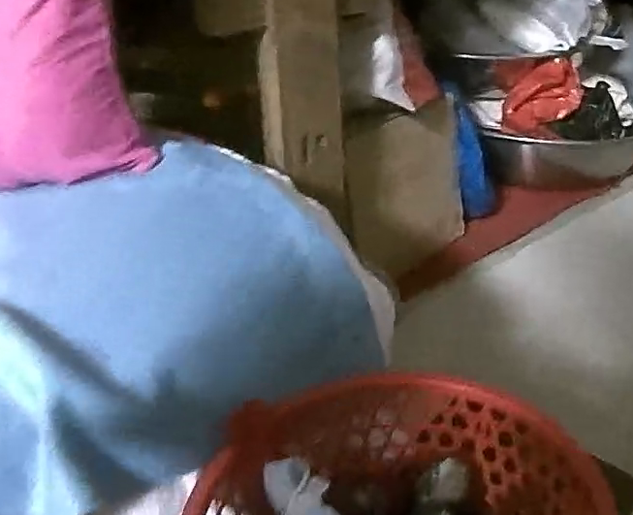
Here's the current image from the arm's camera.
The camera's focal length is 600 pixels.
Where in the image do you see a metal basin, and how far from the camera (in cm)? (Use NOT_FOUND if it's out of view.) x=562, y=152, 122.2cm
